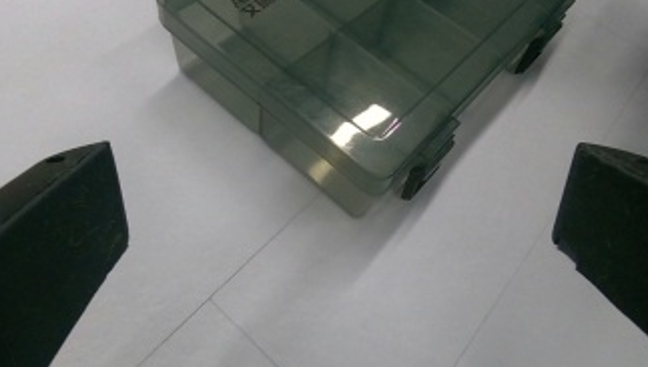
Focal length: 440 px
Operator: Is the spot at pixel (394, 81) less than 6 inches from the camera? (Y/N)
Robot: N
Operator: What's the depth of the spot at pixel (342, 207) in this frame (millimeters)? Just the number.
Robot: 204
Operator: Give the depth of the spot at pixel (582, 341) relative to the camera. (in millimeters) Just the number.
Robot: 191
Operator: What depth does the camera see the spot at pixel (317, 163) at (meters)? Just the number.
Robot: 0.192
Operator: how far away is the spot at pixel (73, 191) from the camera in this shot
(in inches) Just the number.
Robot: 2.9
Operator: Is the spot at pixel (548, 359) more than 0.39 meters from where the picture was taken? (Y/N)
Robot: N
